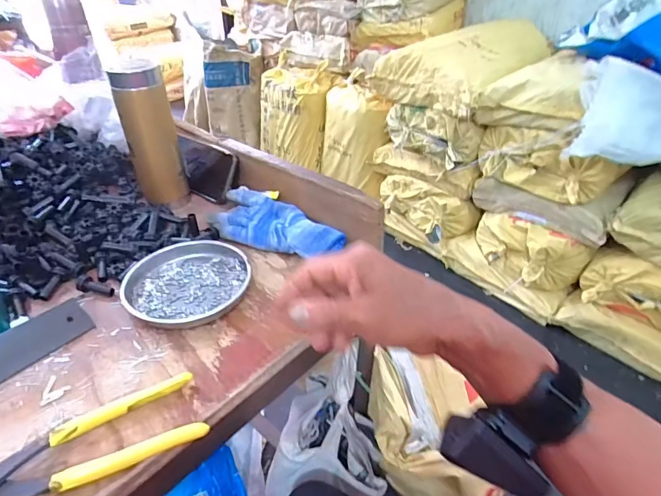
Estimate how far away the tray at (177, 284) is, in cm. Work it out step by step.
Opposite edges: (120, 301), (251, 268)
Physical size ≈ 14.7 cm
Size in pixels = √((251 − 120)² + (301 − 268)²) = 135 px
Focal length ≈ 410 px
Depth = focal length × physical size ÷ size in pixels = 410 × 14.7 ÷ 135 = 44.6 cm
